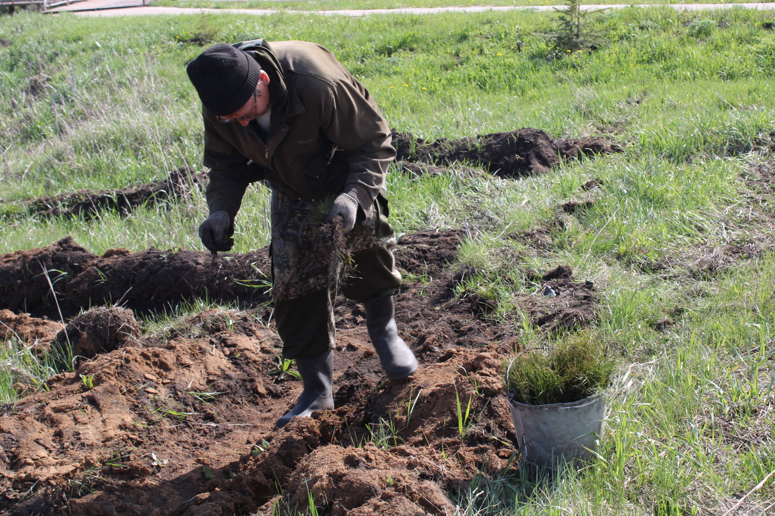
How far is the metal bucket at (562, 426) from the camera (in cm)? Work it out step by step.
Edge pixels: (509, 409), (605, 409)
True span ≈ 33.4 cm
Span in the image = 605 - 509 = 96 px
Focal length ≈ 680 px
Depth = focal length * true span / span in the image = 680 * 33.4 / 96 = 236.6 cm
